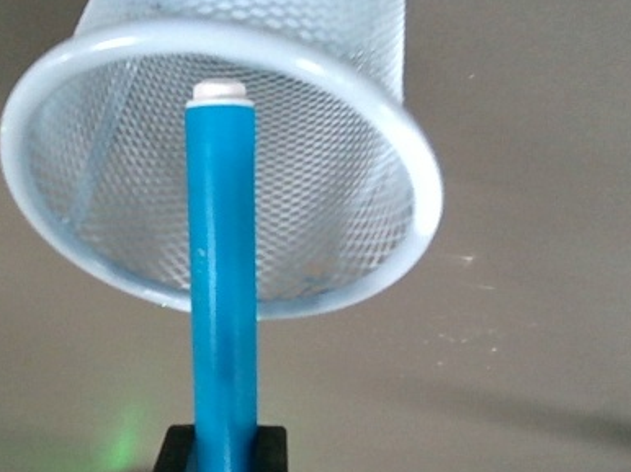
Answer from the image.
The 3D distance between the spot at pixel (102,324) and the spot at pixel (61,436) comes to 9 inches.
From the viewpoint of this photo, the spot at pixel (195,291) is 5 inches away.
The segment joining the spot at pixel (424,368) and the spot at pixel (195,66) has a length of 11 inches.
Measured from the camera, the spot at pixel (195,66) is 7 inches away.
The spot at pixel (61,436) sits 22 inches from the camera.
From where the picture was taken, the spot at pixel (144,31) is about 4 inches away.
